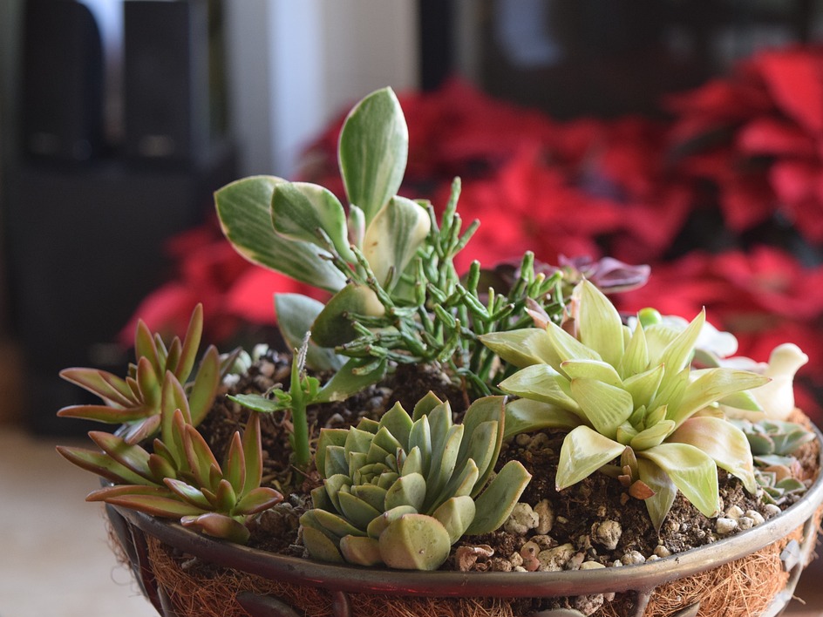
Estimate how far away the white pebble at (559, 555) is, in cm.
151.0
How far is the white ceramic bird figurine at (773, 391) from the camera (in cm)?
187.5
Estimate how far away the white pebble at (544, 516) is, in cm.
157.6
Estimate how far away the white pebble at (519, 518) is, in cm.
154.6
